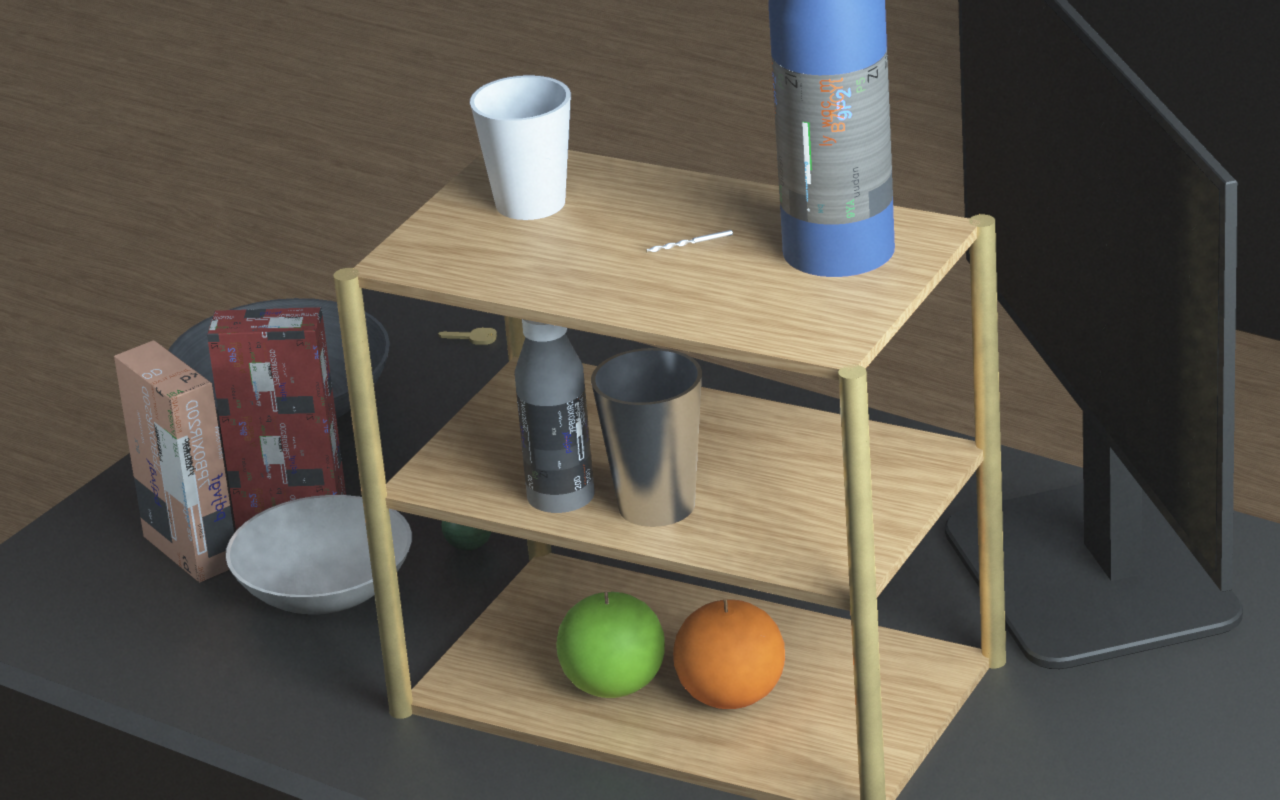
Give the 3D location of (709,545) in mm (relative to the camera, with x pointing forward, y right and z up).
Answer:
(2576, 48, -100)

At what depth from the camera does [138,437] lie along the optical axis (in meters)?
2.921

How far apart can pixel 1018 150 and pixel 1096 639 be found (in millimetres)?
367

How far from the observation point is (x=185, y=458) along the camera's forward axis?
2869 millimetres

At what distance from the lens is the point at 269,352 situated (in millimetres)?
2882

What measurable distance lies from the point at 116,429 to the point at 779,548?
96.53 inches

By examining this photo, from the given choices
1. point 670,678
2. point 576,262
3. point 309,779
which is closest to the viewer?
point 309,779

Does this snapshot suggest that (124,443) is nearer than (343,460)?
No

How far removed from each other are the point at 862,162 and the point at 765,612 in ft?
1.282

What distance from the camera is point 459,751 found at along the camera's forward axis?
2710 millimetres

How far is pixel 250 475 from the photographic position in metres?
2.941

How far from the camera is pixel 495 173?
2.606 metres

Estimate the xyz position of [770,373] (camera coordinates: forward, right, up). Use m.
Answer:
(4.897, 0.170, 0.034)

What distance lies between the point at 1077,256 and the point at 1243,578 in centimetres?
29.8

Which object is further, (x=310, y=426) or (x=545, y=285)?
(x=310, y=426)

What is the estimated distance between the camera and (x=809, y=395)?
10.181 feet

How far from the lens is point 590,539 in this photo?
102.08 inches

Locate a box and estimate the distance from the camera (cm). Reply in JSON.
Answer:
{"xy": [176, 458], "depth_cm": 287.2}
